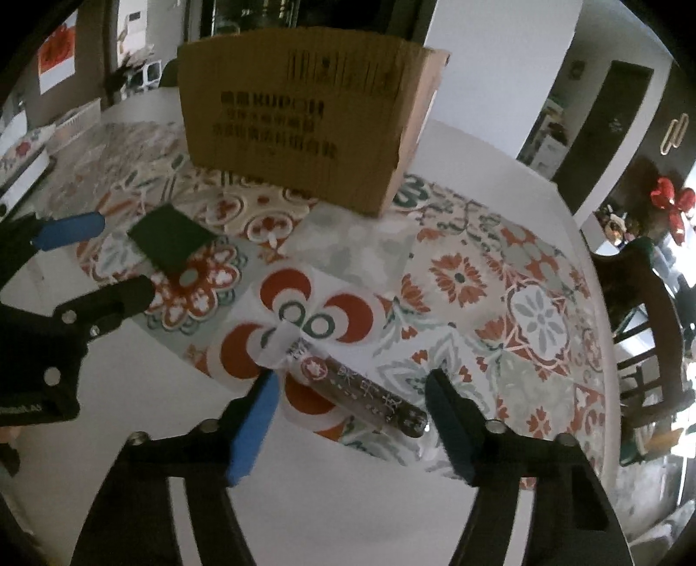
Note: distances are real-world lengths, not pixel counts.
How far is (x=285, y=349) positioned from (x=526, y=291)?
215 millimetres

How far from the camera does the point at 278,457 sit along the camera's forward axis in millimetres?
116

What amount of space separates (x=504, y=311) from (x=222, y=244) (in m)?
0.228

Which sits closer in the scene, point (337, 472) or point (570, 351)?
point (337, 472)

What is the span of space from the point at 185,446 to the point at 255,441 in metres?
0.025

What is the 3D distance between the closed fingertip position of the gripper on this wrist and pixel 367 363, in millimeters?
25

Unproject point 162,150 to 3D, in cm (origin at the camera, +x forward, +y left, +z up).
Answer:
(26.0, 26.4, 20.7)

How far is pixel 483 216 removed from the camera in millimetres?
267

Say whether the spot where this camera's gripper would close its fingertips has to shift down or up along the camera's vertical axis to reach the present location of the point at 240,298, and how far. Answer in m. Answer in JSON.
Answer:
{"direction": "up", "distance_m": 0.037}

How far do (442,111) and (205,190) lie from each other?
122.2cm

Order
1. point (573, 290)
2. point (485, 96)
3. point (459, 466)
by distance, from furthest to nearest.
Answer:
point (485, 96), point (573, 290), point (459, 466)

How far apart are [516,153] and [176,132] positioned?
1355mm

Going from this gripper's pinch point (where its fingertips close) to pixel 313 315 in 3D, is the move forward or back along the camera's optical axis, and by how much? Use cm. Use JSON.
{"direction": "forward", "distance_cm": 3.5}

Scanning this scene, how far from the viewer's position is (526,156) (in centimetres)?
243.8

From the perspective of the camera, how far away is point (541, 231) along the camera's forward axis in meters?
0.285

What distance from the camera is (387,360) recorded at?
0.513ft

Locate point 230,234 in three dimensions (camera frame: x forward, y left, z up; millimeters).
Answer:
(190, 95, 51)

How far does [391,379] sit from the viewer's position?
0.493 feet

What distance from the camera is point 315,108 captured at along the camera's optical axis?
154 mm

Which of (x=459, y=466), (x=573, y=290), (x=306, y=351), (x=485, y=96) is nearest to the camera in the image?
(x=459, y=466)

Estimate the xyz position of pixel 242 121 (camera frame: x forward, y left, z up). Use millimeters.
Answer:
(179, 95, 153)

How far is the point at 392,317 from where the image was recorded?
6.83 inches

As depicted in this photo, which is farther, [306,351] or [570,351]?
[570,351]

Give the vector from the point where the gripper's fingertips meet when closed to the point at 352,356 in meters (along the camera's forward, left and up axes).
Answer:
(0.025, 0.001, 0.004)

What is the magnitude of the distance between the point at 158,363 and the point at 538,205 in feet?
1.622

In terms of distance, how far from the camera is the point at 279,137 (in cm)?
18.4

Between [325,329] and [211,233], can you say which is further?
[211,233]
